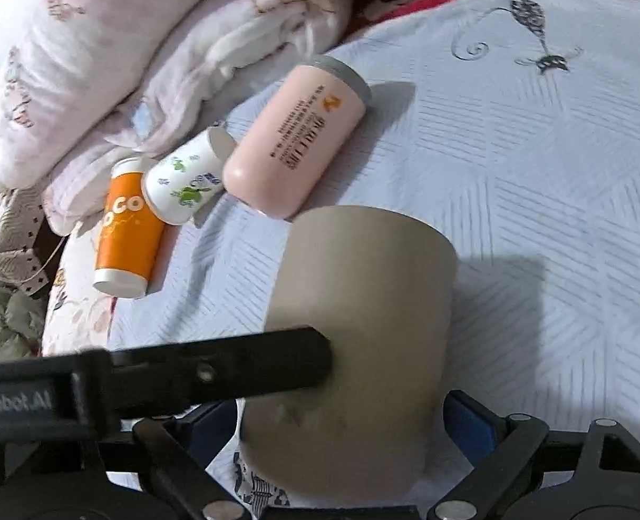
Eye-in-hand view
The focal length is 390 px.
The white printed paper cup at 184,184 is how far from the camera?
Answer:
32.8 cm
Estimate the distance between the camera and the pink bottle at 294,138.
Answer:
24.2 cm
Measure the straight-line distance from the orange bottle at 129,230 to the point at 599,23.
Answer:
44.7 cm
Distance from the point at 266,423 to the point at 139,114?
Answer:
48.9 cm
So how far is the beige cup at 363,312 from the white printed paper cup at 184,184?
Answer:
27.0 cm
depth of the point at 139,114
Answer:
46.1 cm
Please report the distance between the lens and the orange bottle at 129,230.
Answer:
36.4 cm
